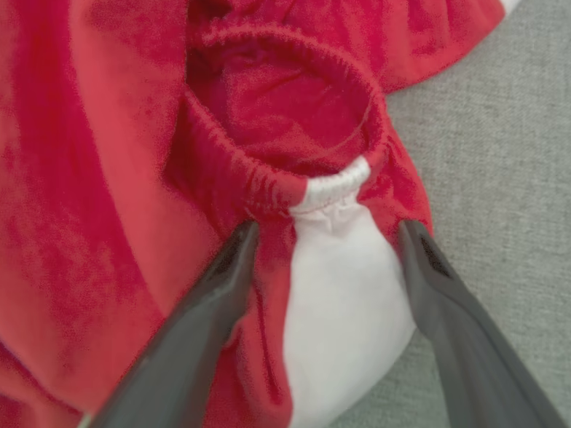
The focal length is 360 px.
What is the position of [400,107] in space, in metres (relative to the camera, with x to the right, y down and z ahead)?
(0.039, -0.036, 0.117)

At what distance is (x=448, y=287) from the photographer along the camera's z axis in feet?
0.248

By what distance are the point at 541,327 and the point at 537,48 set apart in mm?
96

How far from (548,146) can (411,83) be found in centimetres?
4.9

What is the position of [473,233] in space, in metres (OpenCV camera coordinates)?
(0.057, 0.006, 0.104)

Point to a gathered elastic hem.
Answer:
(265, 187)

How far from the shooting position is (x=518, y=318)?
0.097m

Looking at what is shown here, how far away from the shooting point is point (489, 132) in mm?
111

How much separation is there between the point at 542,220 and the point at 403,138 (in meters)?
0.049

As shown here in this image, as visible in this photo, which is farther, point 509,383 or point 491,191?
point 491,191

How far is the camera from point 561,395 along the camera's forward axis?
9.1 centimetres

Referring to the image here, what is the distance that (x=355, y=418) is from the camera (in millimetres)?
100

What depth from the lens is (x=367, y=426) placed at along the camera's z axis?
3.90 inches

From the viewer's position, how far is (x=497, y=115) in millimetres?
112

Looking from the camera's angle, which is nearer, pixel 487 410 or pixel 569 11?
pixel 487 410

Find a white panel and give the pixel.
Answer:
(338,293)

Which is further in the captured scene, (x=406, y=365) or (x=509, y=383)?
(x=406, y=365)

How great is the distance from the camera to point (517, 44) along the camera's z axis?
117mm

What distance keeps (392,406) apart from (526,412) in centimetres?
5.0
